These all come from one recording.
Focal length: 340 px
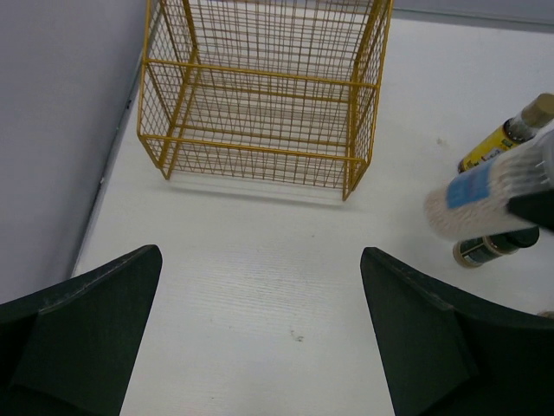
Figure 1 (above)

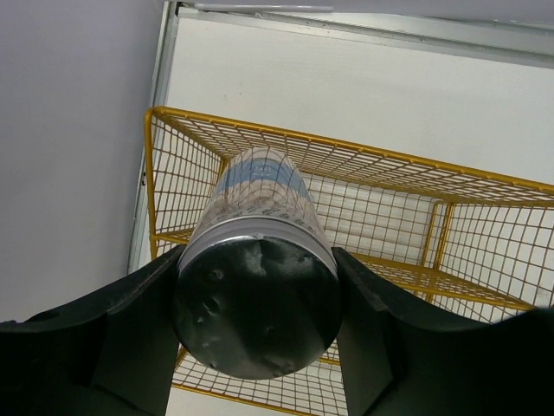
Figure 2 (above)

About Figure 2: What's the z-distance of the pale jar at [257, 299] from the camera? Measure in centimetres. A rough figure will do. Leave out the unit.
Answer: 10
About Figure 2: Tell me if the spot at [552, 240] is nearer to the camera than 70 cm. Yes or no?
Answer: Yes
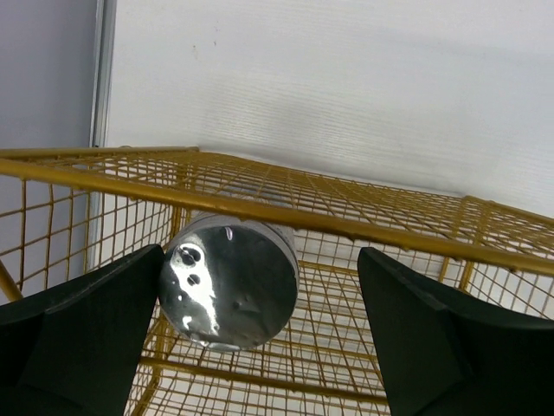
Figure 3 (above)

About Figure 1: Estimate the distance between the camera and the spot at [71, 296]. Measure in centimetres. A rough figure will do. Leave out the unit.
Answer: 9
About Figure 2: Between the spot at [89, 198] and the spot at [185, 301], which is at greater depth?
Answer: spot at [89, 198]
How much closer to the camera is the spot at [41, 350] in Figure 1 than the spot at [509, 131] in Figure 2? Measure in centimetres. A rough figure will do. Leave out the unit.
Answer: 32
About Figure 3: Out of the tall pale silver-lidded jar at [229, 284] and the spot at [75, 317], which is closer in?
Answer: spot at [75, 317]
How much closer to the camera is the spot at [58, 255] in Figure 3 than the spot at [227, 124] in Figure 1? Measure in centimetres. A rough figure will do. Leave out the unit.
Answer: 17
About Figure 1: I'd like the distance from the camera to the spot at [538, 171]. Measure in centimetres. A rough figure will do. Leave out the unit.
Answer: 21
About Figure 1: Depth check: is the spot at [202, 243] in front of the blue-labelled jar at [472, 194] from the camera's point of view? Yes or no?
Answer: No
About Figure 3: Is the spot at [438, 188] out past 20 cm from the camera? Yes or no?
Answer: Yes
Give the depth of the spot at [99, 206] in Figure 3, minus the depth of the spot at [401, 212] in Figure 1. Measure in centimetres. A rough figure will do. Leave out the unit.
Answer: -13
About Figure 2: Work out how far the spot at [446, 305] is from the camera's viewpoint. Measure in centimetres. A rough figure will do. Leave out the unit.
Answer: 41
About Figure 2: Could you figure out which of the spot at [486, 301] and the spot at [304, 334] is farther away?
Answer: spot at [486, 301]
